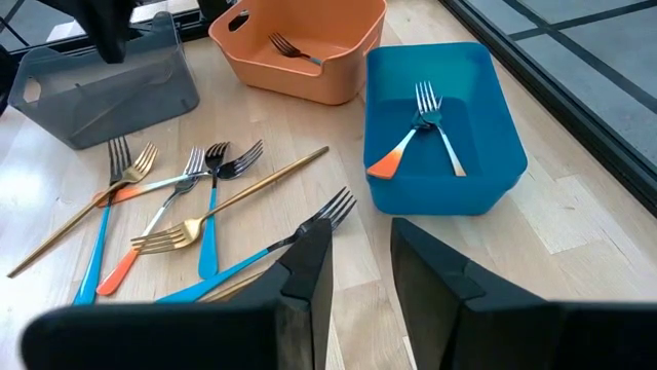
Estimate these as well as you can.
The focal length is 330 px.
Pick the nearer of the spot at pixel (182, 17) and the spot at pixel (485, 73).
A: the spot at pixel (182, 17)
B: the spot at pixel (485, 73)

B

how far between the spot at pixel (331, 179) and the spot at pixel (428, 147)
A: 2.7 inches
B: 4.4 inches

B

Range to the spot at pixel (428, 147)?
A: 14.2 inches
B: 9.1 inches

A

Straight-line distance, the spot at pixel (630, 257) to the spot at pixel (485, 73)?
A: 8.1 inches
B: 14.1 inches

A

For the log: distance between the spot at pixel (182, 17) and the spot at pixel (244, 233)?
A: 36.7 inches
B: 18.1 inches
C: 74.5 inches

B

